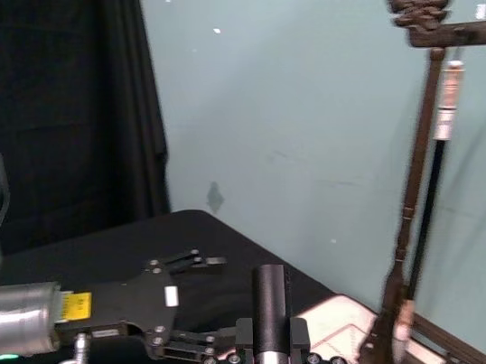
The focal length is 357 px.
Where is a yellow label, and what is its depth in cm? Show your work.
Pixel: (75, 306)
Opposite edges: (63, 306), (90, 306)
Apparent span = 90 - 63 = 27 px
True span ≈ 2.1 cm
Distance from the camera = focal length * true span / apparent span = 357 * 2.1 / 27 = 27.8 cm
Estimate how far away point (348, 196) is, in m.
0.46
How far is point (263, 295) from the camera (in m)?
0.16
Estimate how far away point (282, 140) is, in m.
0.53
